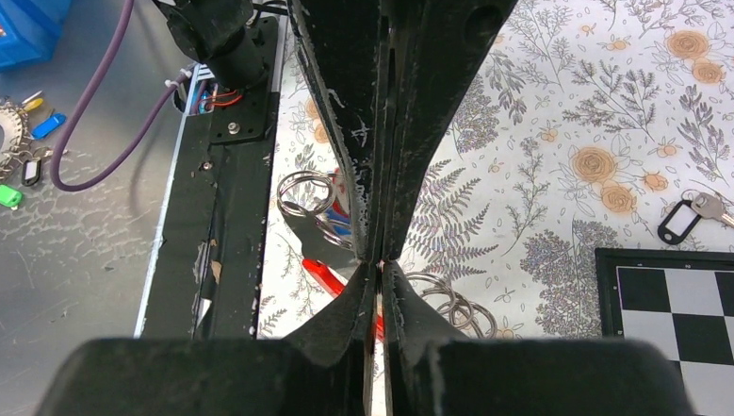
distance camera to the black tag at (692,217) (millimeters): 347
the spot at pixel (209,206) vs the spot at pixel (595,241) nearer camera: spot at pixel (595,241)
range to the spot at pixel (521,171) (millimeters): 402
